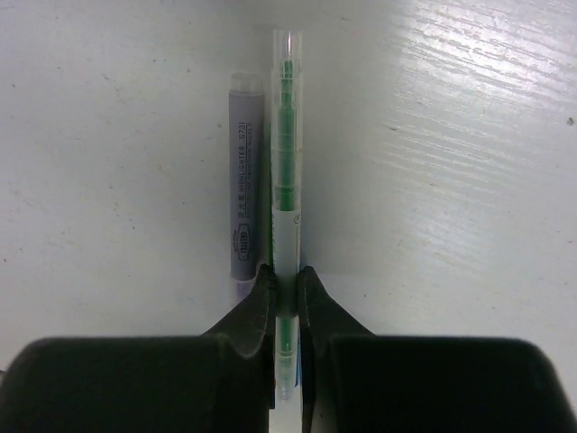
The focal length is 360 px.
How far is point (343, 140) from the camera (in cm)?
12.5
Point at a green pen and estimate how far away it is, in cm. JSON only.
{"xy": [287, 78], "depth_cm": 11.6}
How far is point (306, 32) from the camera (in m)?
0.111
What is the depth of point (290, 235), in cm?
13.3
